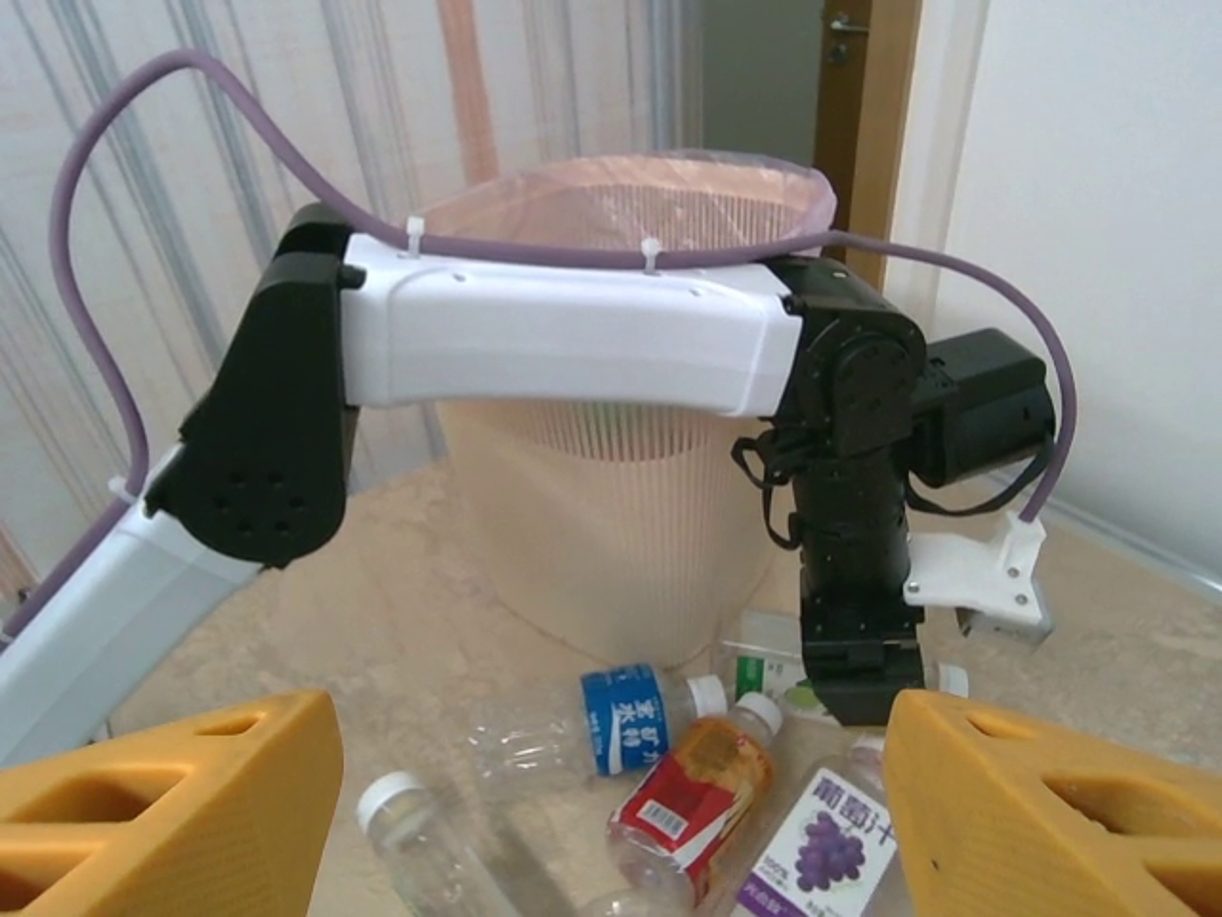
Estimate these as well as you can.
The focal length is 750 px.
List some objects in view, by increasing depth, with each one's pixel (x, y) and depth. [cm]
- clear plastic bottle: [669, 837]; 38.7 cm
- clear plastic bottle: [833, 851]; 39.2 cm
- plastic bottle orange label: [697, 795]; 40.8 cm
- clear plastic bottle: [432, 868]; 42.5 cm
- clear plastic bottle: [621, 719]; 45.0 cm
- plastic bottle blue label: [623, 705]; 45.4 cm
- white trash can: [623, 533]; 46.9 cm
- striped curtain: [407, 106]; 69.6 cm
- wooden door: [841, 123]; 203.2 cm

